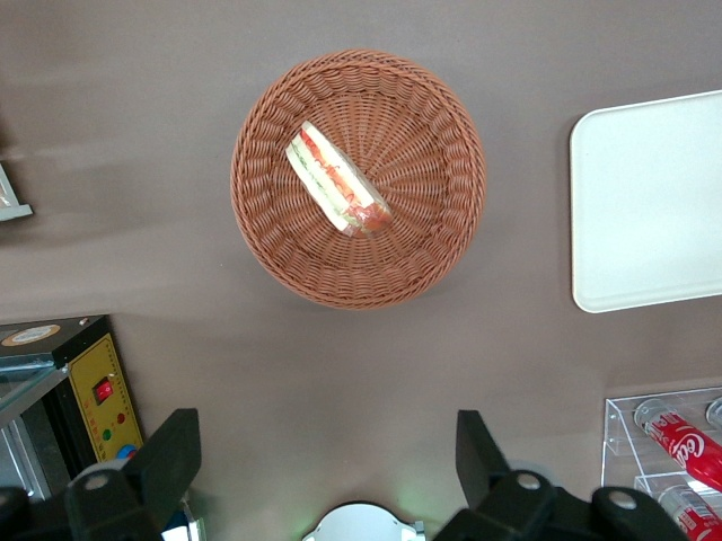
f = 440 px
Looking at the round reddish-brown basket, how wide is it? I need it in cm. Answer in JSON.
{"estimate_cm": 29.0}
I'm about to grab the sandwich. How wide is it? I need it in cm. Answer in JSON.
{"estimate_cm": 5.4}
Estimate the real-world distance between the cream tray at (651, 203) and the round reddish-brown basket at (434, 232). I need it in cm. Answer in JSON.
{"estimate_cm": 28.6}
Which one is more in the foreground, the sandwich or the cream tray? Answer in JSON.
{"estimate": "sandwich"}
